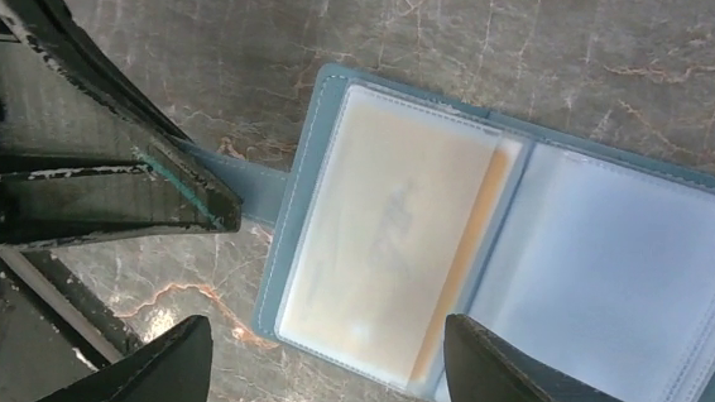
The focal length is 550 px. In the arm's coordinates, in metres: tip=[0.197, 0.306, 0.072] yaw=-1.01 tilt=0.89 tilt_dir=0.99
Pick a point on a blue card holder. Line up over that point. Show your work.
Blue card holder: pixel (637, 267)
Going straight down, the gripper lands at: (391, 300)
Offset right in the picture: about 0.076 m
Offset up in the picture: about 0.015 m
Picture right, in the arm's axes = (cos(yaw), sin(yaw)) = (cos(-1.01), sin(-1.01)) = (0.532, -0.847)
Picture up, in the arm's axes = (-sin(yaw), cos(yaw)) = (0.847, 0.532)
Move = offset right * picture right + offset up * picture up = 0.076 * (0.532, -0.847) + 0.015 * (0.847, 0.532) = (0.053, -0.056) m
Goal = tip + move = (0.197, 0.306) + (0.053, -0.056) = (0.250, 0.250) m
Length of the move = sqrt(0.053^2 + (-0.056)^2) = 0.077 m
Already lined up (within 0.02 m)? 0.077 >= 0.02, so no
